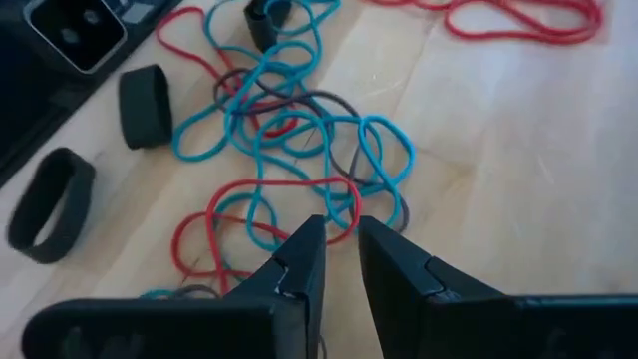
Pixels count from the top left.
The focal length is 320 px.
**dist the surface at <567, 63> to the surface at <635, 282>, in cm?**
10.7 centimeters.

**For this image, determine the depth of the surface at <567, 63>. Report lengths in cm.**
16.1 centimeters.

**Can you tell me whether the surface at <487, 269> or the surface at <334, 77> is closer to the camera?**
The surface at <487, 269>.

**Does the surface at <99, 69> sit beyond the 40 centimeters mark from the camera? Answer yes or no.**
No.

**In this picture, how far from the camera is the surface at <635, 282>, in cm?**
11.1 centimeters.

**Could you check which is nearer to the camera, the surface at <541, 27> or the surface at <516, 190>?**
The surface at <516, 190>.

